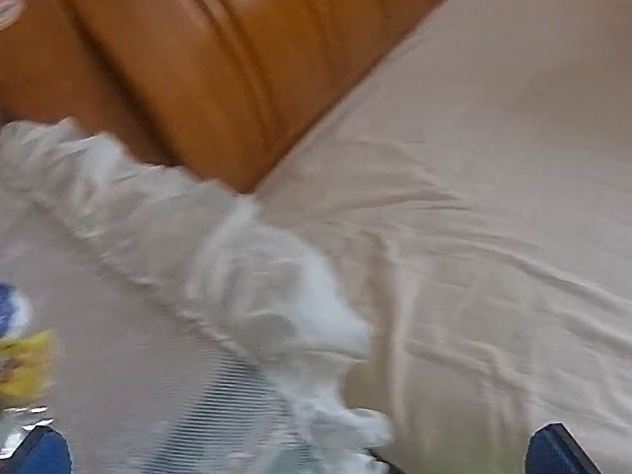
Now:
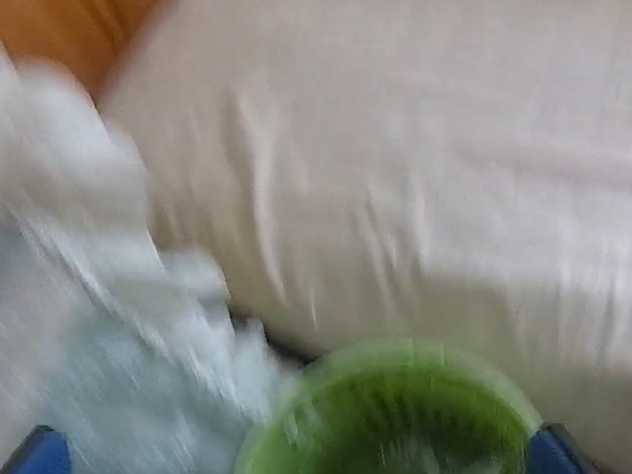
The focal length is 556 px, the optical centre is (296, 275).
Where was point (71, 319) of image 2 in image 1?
[280, 454]
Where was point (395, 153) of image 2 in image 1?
[519, 320]
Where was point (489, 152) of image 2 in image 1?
[598, 334]
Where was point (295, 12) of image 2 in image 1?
[441, 157]
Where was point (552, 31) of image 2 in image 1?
out of view
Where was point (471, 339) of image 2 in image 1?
out of view
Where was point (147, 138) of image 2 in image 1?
hidden
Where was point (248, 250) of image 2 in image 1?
[377, 383]
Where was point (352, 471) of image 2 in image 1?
out of view
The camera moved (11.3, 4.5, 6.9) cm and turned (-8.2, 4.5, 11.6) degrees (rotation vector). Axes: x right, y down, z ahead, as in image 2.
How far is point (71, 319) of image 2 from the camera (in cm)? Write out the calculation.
Same point in image 1: (280, 454)
Lens distortion: too large to triangulate
Depth by eye ≈ 31.5 cm
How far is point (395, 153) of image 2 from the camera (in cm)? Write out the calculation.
Same point in image 1: (519, 320)
Lens distortion: too large to triangulate
Depth by eye ≈ 59.6 cm
